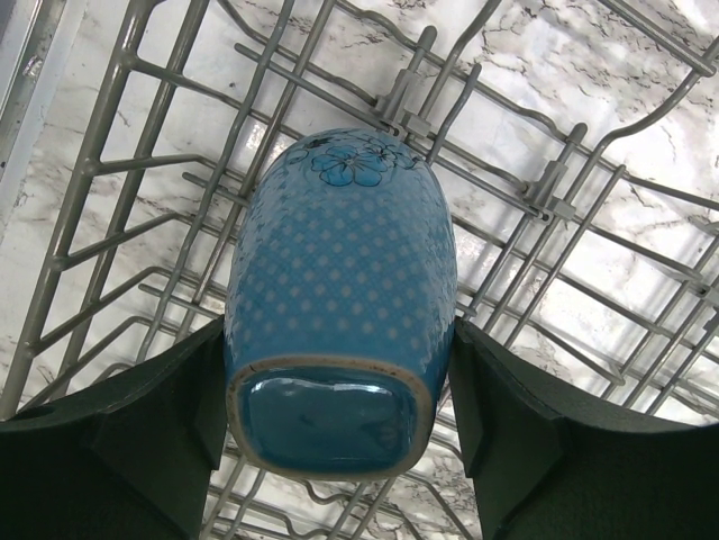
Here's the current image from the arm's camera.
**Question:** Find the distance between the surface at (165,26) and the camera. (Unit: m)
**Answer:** roughly 0.187 m

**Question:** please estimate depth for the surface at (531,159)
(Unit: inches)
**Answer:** roughly 8.4 in

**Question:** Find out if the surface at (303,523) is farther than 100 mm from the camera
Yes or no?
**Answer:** yes

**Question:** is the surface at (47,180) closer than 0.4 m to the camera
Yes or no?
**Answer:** yes

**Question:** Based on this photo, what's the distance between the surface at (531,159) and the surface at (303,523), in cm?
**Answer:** roughly 24.7 cm

